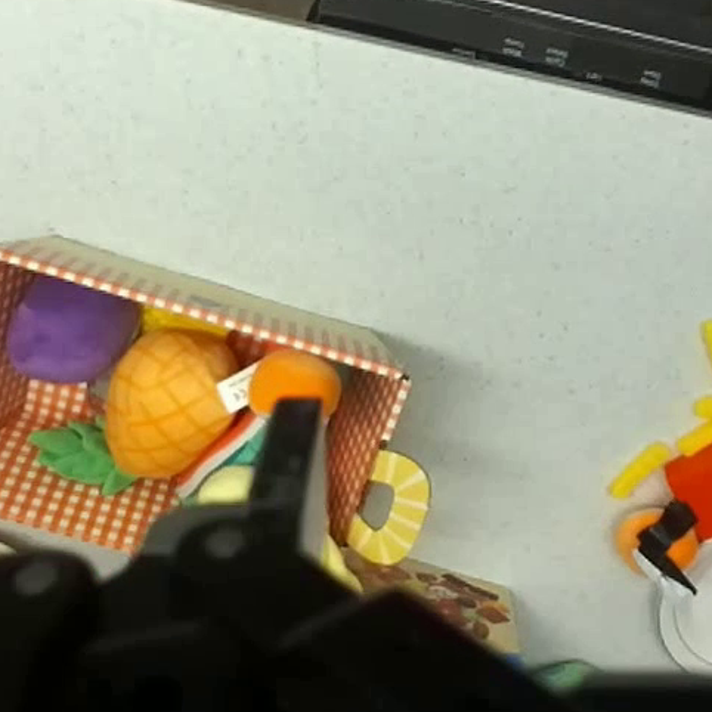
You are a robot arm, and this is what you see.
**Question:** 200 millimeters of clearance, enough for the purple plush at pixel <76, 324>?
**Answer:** yes

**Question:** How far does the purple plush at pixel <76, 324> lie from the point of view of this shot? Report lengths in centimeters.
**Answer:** around 67.3 centimeters

